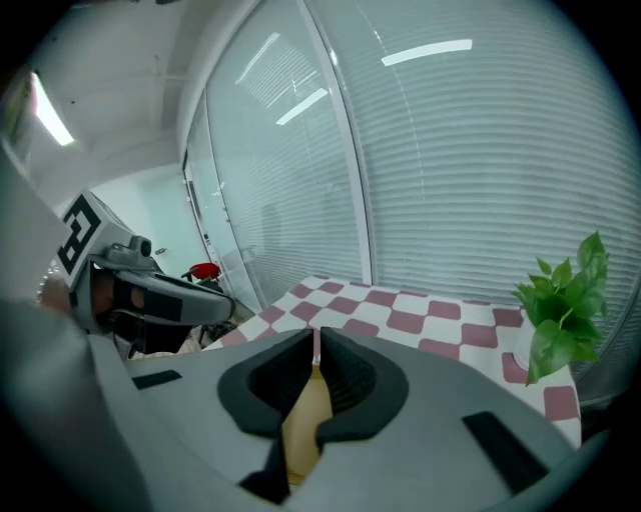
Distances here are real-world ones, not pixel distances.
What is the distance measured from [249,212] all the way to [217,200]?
54.2 cm

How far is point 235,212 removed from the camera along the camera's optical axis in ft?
3.24

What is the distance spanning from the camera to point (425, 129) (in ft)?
0.84

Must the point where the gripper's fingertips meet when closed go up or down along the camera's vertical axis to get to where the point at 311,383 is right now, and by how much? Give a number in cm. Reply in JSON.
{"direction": "down", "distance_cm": 17.6}

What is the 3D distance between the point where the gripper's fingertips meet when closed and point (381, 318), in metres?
0.30

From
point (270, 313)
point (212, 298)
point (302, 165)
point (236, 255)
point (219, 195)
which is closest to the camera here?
point (212, 298)

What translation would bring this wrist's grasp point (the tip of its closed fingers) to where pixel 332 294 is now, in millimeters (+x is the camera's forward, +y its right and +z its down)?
(379, 46, 84)

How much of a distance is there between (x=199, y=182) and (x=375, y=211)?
192.6cm

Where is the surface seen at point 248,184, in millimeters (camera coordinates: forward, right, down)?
(769, -404, -389)

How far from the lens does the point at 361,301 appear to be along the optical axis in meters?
0.42

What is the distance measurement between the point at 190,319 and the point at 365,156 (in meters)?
0.49

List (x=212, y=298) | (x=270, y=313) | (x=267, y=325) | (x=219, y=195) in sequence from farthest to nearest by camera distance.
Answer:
(x=219, y=195) > (x=270, y=313) > (x=267, y=325) > (x=212, y=298)

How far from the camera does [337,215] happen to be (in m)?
0.51

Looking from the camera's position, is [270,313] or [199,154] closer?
[270,313]

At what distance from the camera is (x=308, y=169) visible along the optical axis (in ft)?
1.66

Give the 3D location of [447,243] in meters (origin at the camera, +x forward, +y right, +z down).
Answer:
(0.325, 0.329, -0.025)

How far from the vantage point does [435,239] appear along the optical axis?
1.124 feet

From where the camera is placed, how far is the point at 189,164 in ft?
4.93

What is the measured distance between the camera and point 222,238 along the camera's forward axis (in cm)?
135.4

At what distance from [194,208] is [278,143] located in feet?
8.82

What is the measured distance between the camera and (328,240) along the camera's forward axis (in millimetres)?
576

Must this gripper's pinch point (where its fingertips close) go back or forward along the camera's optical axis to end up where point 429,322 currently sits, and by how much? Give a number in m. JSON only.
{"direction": "forward", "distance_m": 0.179}

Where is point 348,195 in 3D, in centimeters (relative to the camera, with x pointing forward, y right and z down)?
(45.7, 8.8, -18.2)

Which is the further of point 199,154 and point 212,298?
point 199,154

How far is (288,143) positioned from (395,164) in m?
0.41

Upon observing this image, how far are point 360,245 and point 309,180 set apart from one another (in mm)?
298
